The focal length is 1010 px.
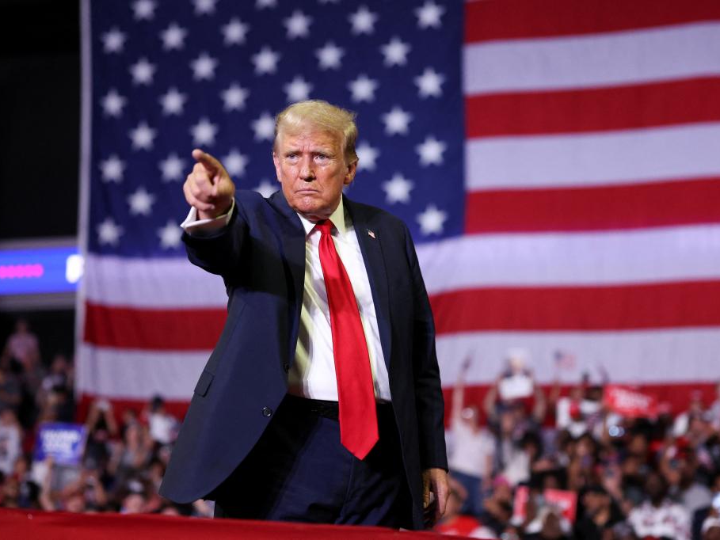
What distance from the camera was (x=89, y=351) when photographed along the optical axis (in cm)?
970

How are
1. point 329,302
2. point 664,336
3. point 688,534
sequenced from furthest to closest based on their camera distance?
point 664,336 > point 688,534 > point 329,302

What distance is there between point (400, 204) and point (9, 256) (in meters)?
6.82

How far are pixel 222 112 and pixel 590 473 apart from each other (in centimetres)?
522

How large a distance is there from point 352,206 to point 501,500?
4550 mm

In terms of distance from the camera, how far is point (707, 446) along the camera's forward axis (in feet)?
23.2

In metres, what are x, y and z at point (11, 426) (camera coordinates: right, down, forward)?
(-3.08, 1.38, 8.93)

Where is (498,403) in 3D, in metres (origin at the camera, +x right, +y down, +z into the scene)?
(1.13, 1.09, 8.28)

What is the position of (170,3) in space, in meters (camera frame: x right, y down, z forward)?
(-1.88, -2.64, 10.02)

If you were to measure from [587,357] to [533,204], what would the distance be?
1.45 meters

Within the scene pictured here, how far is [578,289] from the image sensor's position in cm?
895

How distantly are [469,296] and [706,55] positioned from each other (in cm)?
297

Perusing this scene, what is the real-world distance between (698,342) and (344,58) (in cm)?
413

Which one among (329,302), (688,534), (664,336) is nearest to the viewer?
(329,302)

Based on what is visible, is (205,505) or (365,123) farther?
(365,123)

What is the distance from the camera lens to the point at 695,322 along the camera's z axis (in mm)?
8721

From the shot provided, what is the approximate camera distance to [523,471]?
7322 mm

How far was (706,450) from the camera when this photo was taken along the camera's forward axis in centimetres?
701

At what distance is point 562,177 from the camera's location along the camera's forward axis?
917 cm

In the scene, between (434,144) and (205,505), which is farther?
(434,144)

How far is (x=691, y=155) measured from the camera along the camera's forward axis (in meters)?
8.93

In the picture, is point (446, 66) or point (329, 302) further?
point (446, 66)

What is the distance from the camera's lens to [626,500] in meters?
6.48
